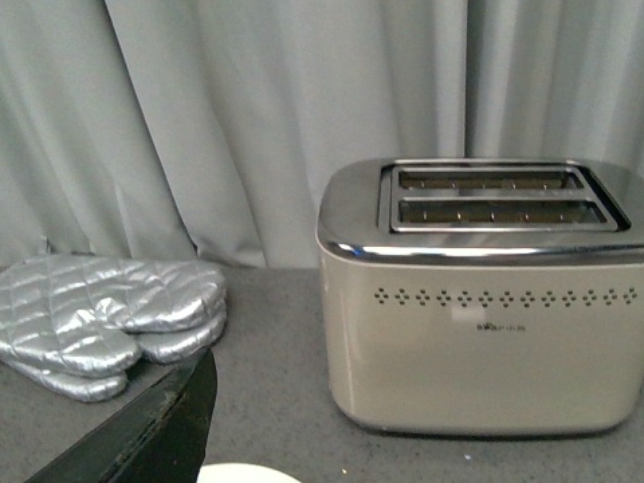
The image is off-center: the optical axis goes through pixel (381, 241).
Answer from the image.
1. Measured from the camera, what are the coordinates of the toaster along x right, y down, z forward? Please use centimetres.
(7.2, 3.7, 34.0)
